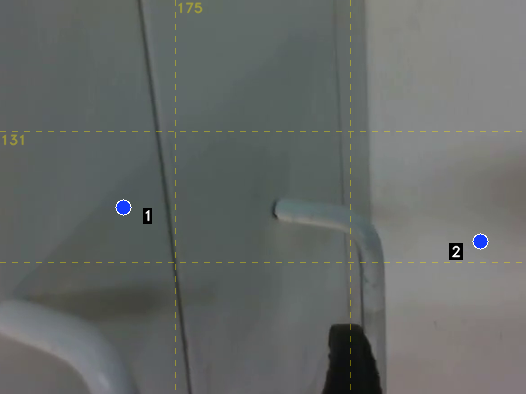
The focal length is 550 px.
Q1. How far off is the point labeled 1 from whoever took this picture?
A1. I'd estimate 103 mm.

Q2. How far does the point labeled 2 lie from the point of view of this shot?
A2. 173 mm from the camera.

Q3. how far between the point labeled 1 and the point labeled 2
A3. Somewhere around 117 mm.

